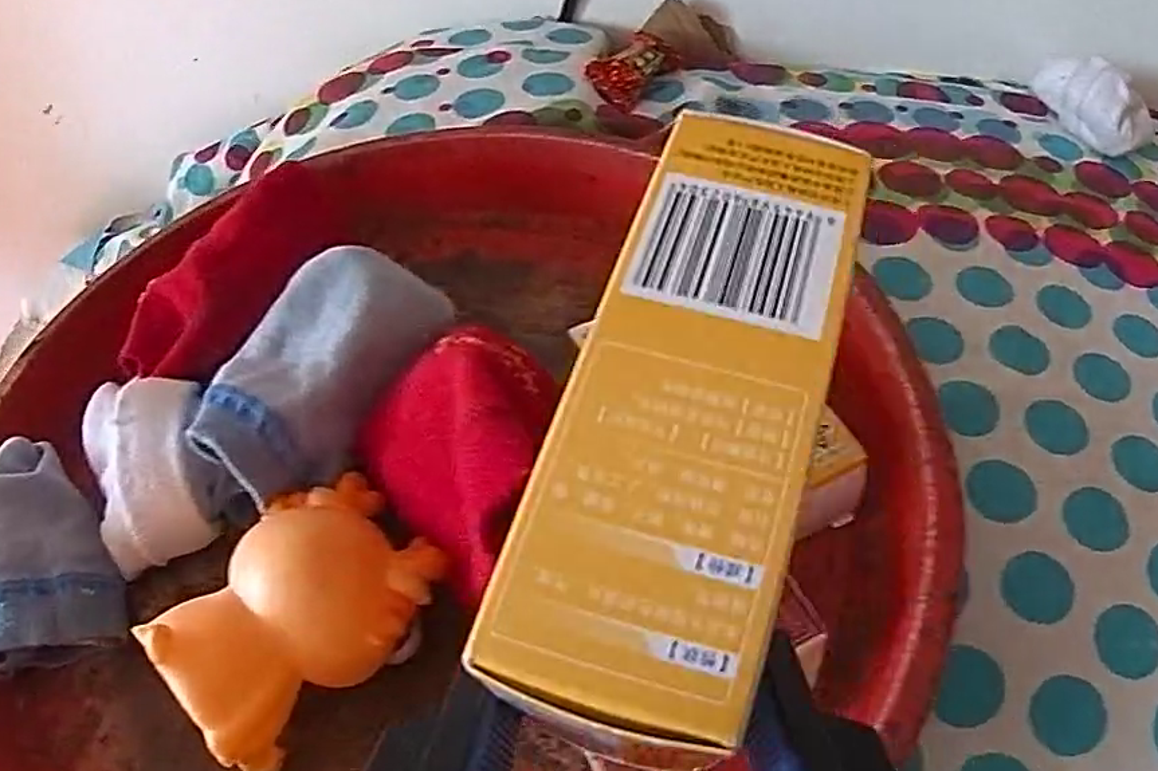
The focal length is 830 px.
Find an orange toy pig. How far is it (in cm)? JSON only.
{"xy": [322, 601], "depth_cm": 18.6}
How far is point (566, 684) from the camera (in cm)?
7.7
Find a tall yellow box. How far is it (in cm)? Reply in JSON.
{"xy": [636, 589], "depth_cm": 8.1}
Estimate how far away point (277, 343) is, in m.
0.24
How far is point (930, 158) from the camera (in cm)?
36.0
